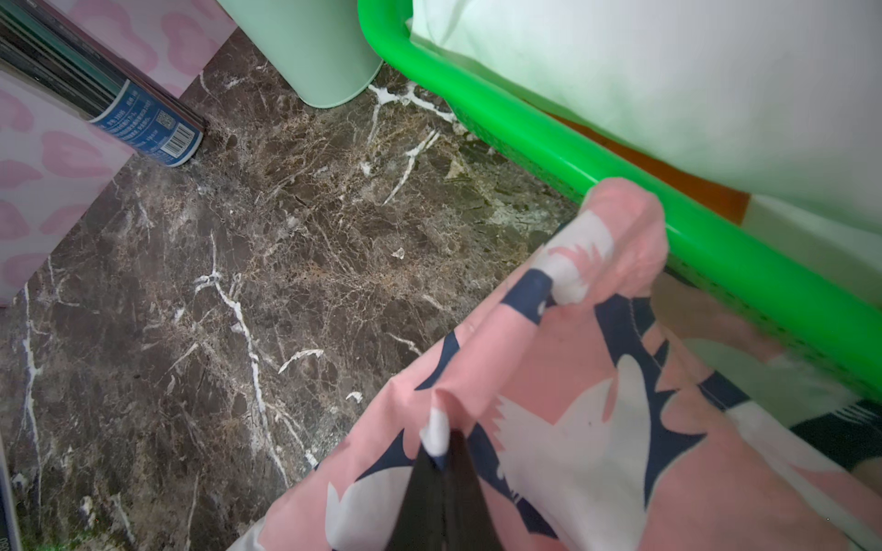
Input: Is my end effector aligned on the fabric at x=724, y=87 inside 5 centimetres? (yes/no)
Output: No
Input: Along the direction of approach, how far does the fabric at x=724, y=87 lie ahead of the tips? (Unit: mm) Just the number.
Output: 48
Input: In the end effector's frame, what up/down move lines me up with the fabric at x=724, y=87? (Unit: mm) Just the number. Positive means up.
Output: 94
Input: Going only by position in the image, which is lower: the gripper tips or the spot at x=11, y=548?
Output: The spot at x=11, y=548
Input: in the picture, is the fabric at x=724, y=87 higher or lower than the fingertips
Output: Higher
